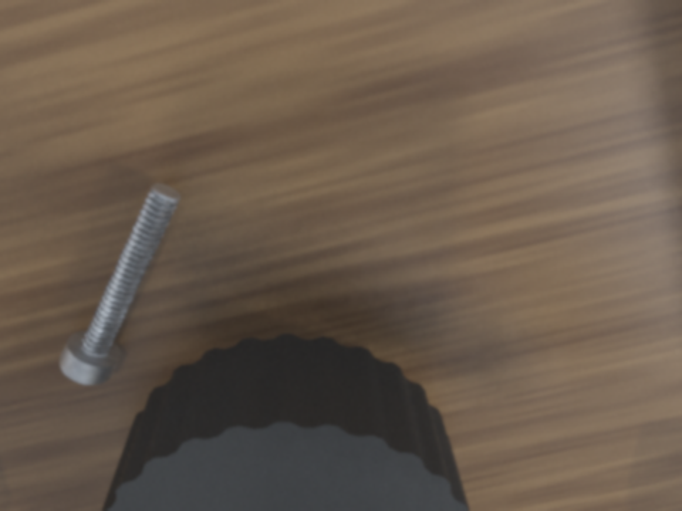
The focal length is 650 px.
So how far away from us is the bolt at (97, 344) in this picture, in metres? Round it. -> ~0.09 metres
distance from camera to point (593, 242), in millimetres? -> ~93 millimetres
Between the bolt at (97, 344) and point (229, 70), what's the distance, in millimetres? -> ~42 millimetres
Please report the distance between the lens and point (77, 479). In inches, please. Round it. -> ~4 inches
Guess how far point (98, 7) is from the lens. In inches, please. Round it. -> ~3 inches
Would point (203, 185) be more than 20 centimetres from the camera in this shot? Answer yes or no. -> No
